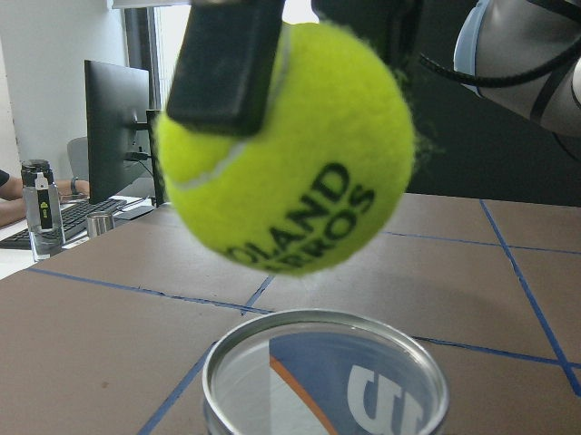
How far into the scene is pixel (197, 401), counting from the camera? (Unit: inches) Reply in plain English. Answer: Relative to the camera, pixel (197, 401) sits at a depth of 16.5 inches.
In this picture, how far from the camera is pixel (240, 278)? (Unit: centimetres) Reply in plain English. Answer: The camera sees pixel (240, 278) at a depth of 69.4 centimetres.
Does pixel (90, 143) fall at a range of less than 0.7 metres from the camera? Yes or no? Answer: no
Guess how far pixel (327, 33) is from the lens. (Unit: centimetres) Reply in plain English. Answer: Seen from the camera, pixel (327, 33) lies at a depth of 12.1 centimetres.
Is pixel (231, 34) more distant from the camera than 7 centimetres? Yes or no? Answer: yes
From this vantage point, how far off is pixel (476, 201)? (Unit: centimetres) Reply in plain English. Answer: The z-distance from the camera to pixel (476, 201) is 119.9 centimetres.
